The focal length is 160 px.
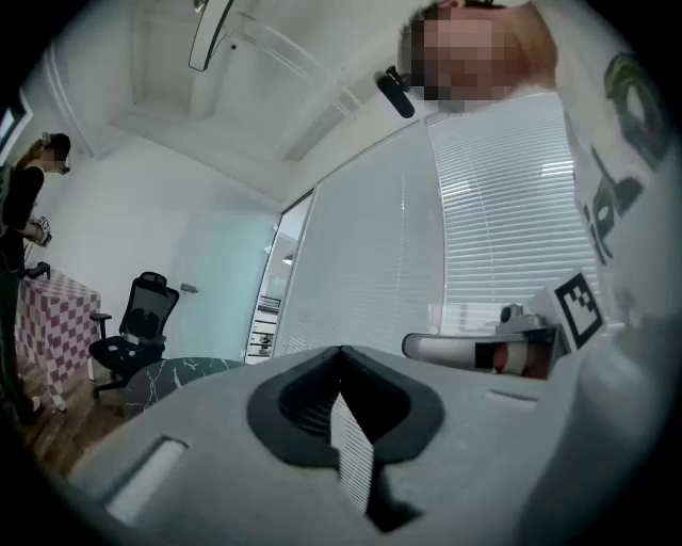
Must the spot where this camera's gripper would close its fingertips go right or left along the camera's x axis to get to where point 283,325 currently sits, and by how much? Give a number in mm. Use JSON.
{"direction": "left", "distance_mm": 448}

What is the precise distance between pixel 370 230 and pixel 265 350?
248.2 centimetres

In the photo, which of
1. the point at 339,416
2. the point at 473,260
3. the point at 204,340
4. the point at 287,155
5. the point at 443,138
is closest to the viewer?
the point at 473,260

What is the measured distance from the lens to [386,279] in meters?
0.676

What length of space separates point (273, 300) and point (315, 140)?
274.5 cm

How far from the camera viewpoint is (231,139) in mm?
1734

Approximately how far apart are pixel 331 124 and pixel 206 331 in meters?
3.290

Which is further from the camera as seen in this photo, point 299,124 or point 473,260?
point 299,124

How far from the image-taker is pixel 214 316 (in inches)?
61.80

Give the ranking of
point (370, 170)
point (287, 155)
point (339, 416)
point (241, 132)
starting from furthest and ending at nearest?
1. point (287, 155)
2. point (241, 132)
3. point (370, 170)
4. point (339, 416)

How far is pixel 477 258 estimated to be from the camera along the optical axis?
17.31 inches

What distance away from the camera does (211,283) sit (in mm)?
1578

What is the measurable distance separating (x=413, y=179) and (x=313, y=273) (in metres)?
0.830

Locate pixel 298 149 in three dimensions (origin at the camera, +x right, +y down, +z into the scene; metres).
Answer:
(-0.734, -2.095, 2.365)

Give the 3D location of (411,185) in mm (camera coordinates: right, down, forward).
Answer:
(358, -435, 725)

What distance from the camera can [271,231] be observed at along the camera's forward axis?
7.072 ft

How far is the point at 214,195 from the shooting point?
5.272 ft

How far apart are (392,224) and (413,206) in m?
0.132

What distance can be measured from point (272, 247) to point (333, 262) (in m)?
1.526

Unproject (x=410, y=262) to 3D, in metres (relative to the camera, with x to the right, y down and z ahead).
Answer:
(0.280, -0.031, 0.618)

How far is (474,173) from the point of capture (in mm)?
496

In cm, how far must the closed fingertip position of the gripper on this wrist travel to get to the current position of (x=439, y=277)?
53.3

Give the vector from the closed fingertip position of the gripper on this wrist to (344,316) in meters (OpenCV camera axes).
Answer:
(0.009, 0.172, 0.665)

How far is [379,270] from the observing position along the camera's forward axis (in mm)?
717

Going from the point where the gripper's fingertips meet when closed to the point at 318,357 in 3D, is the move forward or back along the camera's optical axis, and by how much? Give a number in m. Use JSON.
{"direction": "back", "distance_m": 0.022}

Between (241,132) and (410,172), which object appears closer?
(410,172)

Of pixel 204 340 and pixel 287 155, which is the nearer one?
pixel 204 340
